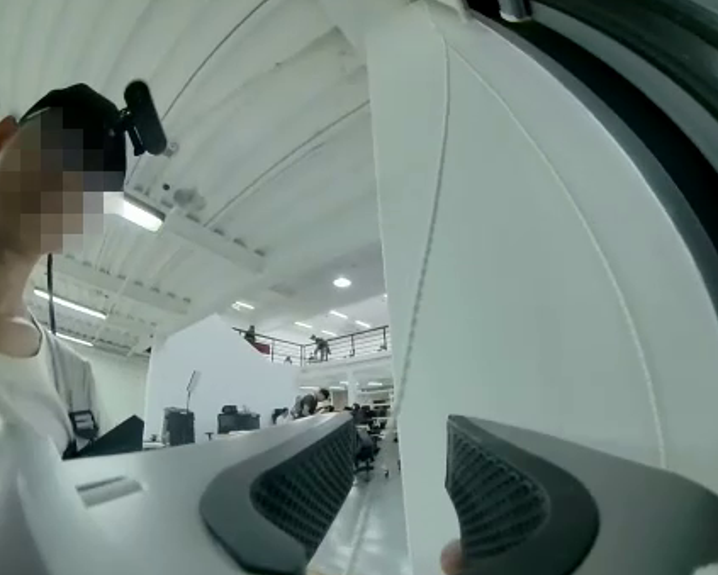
pixel [235, 143] depth from viewpoint:
1.44 m.
pixel [287, 78] or pixel [165, 243] farther away:
Pixel [165, 243].
estimated depth of pixel [348, 168]:
1.67 m.
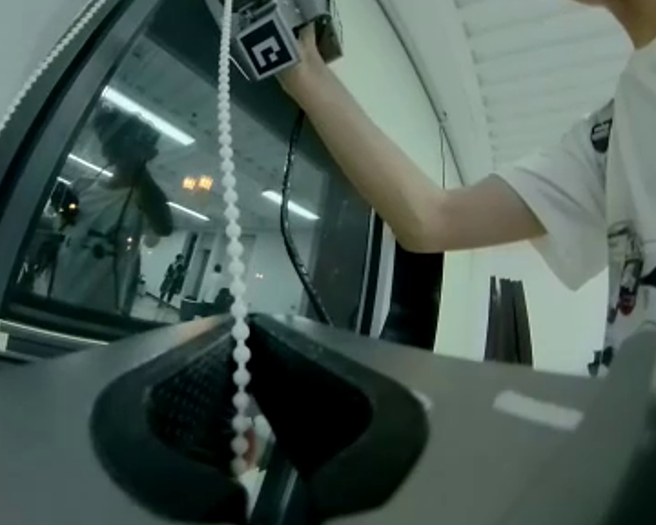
pixel [312, 64] depth from viewpoint:
0.25 m.
pixel [440, 55] or pixel [164, 101] farther away:
Pixel [440, 55].
estimated depth of pixel [441, 95]:
1.53 m.
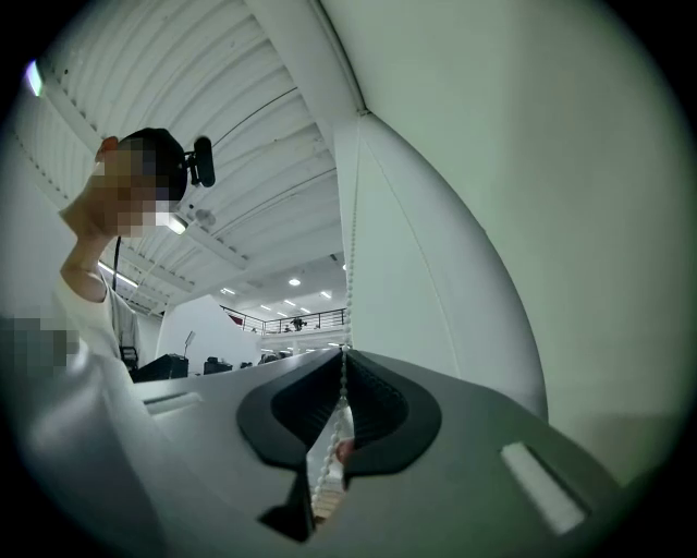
pixel [198, 330] depth from viewpoint:
3.34 m.
pixel [295, 183] or pixel [217, 338] farther away:
Pixel [217, 338].
estimated depth of pixel [240, 269]:
2.23 m.
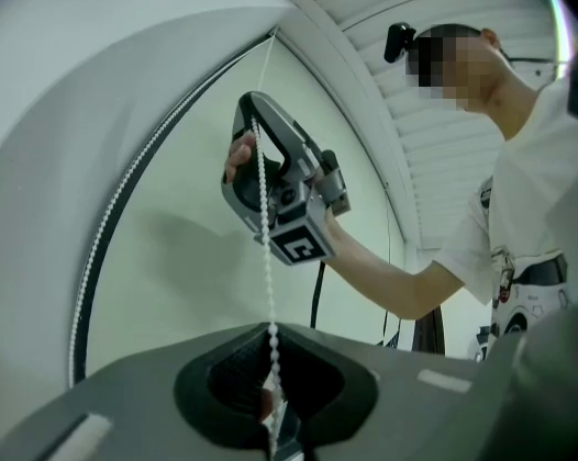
pixel [167, 147] depth from viewpoint:
0.24 m.
pixel [230, 131] or pixel [257, 161] farther away:
Pixel [230, 131].
estimated depth of pixel [193, 145]:
0.28 m.
